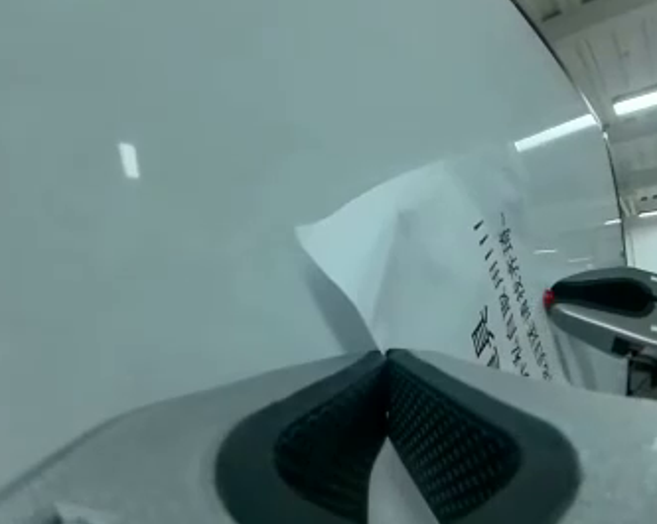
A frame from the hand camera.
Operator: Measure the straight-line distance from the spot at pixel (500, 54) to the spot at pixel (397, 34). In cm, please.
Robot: 17.9 centimetres
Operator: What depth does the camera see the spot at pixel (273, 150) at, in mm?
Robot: 121 millimetres
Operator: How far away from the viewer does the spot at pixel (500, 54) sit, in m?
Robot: 0.241 metres
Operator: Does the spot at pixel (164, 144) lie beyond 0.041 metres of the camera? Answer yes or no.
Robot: yes
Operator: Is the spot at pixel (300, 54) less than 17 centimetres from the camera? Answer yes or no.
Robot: yes
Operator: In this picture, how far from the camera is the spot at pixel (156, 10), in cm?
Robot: 9.4 centimetres
